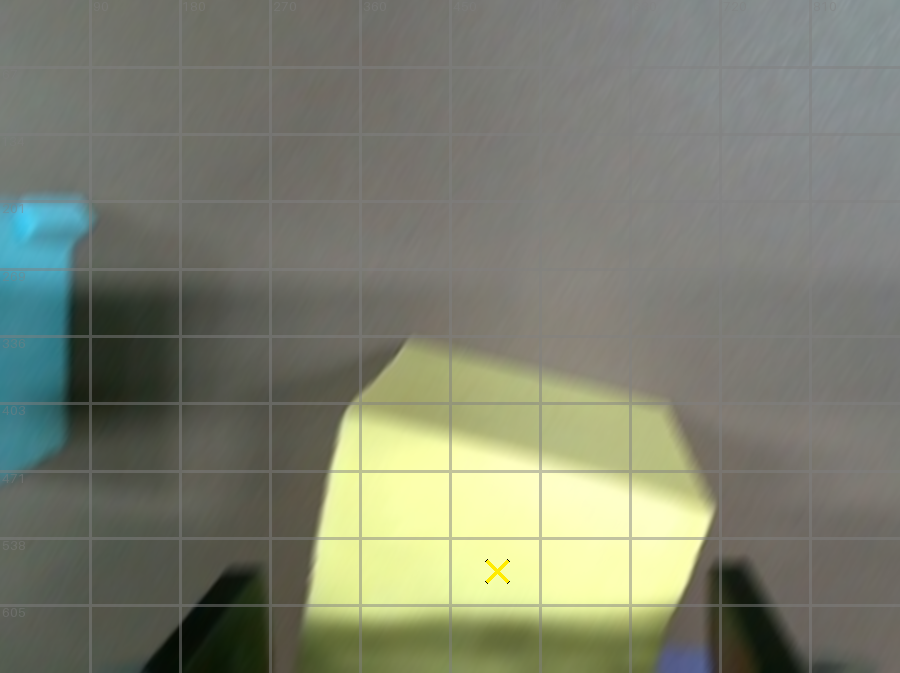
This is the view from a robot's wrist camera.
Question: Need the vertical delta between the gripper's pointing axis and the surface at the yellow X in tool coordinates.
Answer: Should be 1.8 cm up.

